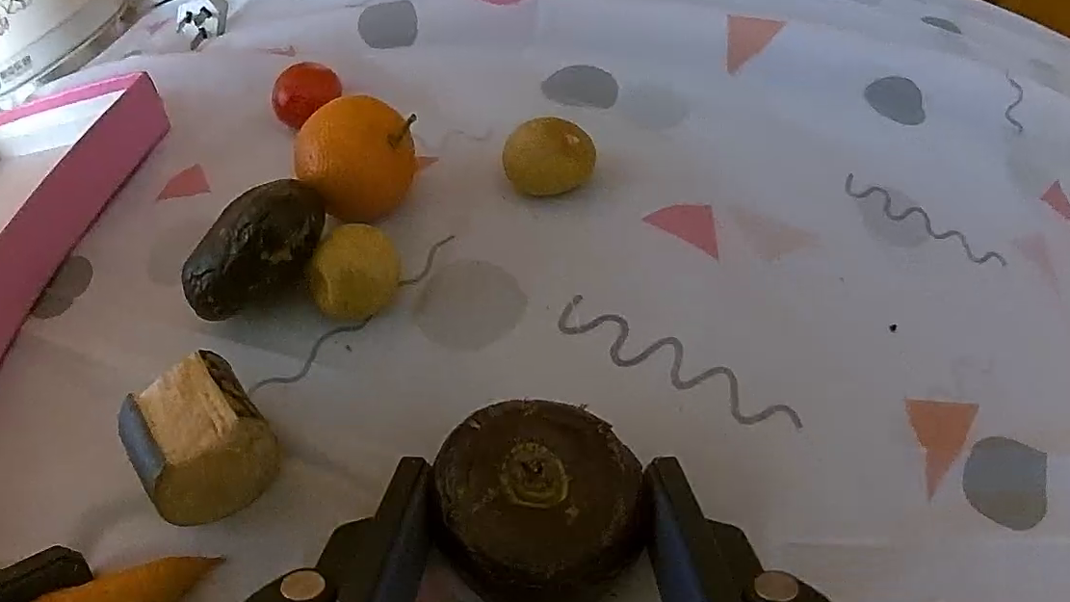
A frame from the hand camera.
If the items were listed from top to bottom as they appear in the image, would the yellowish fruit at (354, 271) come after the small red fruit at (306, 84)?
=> yes
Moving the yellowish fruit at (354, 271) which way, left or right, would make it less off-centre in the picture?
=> right
